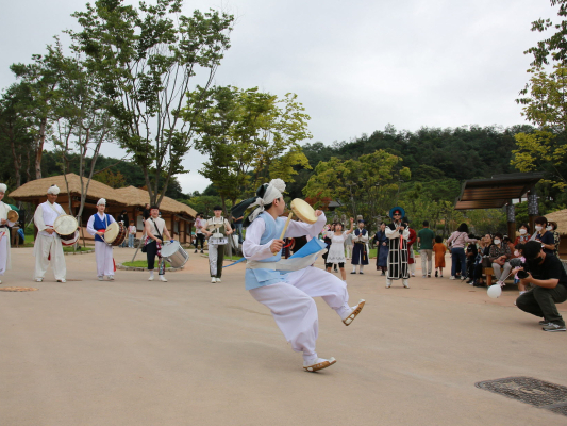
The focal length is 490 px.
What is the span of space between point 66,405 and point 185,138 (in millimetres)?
17770

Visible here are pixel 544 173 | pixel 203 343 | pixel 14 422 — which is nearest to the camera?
pixel 14 422

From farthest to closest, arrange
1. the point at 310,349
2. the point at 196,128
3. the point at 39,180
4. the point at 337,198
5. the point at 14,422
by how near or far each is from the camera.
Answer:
the point at 337,198, the point at 39,180, the point at 196,128, the point at 310,349, the point at 14,422

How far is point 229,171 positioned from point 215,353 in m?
19.2

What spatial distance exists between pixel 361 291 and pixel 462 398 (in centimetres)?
789

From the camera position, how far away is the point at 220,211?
13.1m

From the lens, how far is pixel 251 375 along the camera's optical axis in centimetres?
429

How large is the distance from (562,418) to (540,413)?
0.14 m

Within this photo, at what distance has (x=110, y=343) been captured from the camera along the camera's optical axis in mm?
5166

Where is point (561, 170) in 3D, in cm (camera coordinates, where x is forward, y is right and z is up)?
(3764, 2121, 321)

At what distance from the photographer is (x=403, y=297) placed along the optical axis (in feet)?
34.7

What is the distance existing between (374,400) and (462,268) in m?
11.9

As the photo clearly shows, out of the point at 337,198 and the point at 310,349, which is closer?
the point at 310,349

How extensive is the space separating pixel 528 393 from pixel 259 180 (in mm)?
25417

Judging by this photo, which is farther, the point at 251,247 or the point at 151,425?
the point at 251,247

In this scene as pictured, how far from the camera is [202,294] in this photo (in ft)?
33.0

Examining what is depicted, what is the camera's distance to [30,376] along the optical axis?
12.8 feet

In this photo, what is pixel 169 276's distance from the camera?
566 inches

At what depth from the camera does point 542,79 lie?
17.6 meters

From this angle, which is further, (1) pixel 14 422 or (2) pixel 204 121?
(2) pixel 204 121

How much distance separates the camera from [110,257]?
12.3 m

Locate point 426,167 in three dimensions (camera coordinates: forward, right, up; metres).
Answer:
(68.09, 19.78, 6.28)

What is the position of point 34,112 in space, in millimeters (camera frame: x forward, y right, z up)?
(38212, -19663, 7940)
